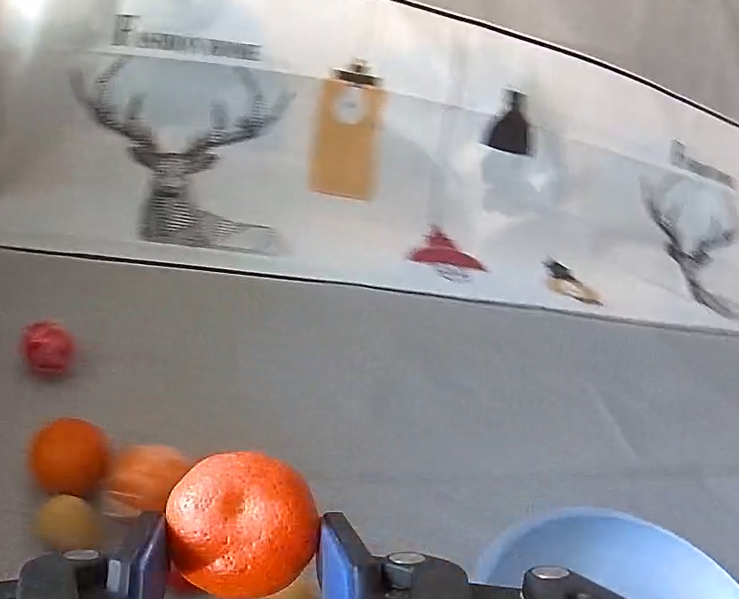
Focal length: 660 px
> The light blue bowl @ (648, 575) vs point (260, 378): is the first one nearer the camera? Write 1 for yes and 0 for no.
1
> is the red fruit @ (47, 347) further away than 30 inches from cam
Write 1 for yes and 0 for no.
0
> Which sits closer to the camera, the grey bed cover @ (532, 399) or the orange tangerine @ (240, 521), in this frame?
orange tangerine
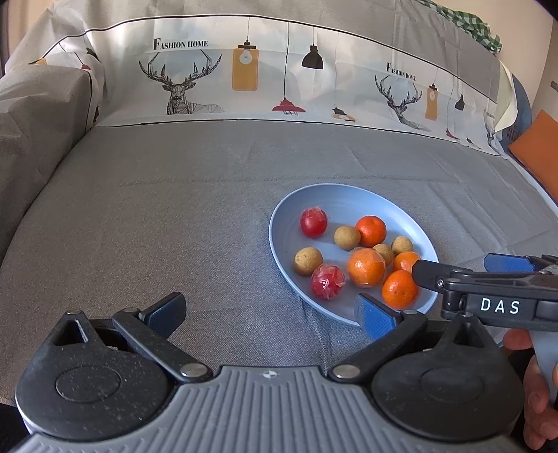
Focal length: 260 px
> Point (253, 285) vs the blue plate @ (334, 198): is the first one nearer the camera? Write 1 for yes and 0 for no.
1
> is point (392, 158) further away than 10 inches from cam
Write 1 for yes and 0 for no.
1
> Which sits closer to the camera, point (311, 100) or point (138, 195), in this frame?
point (138, 195)
